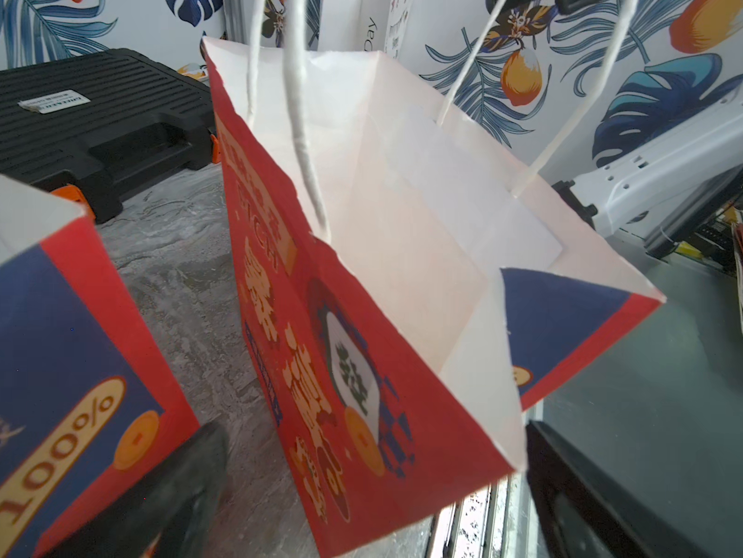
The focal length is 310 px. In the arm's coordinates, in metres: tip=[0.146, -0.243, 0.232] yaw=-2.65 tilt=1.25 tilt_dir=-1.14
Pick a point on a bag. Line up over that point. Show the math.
Bag: at (63, 405)
Going straight down, the gripper lands at: (346, 495)
Gap right in the image ≈ -0.093 m
Gap up in the image ≈ 0.006 m
Image right, in the arm's axes = (cos(yaw), sin(yaw)) = (cos(-2.65), sin(-2.65)) = (-0.882, -0.472)
Image up, in the arm's axes = (-sin(yaw), cos(yaw)) = (0.472, -0.882)
Move = gap right × image right + gap up × image up = -0.093 × (-0.882, -0.472) + 0.006 × (0.472, -0.882) = (0.085, 0.039) m
New position = tip + move = (0.146, -0.243) + (0.085, 0.039) = (0.231, -0.204) m
Length of the move = √(0.085² + 0.039²) = 0.094 m
Lined up before moving (within 0.02 m)? 0.094 ≥ 0.02, so no
